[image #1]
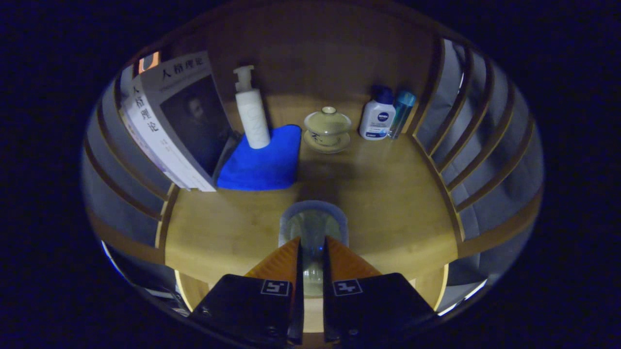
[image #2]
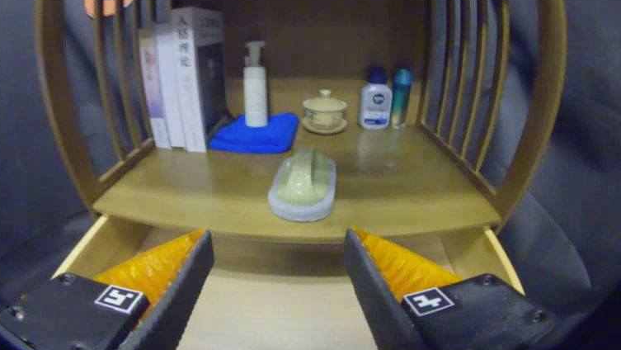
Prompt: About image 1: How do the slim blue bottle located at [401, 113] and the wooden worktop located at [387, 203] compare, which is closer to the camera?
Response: wooden worktop

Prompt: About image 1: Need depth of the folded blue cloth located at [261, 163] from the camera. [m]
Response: 0.249

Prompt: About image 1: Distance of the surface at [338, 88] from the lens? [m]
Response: 0.235

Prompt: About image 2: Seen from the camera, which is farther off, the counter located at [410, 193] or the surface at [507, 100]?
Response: surface at [507, 100]

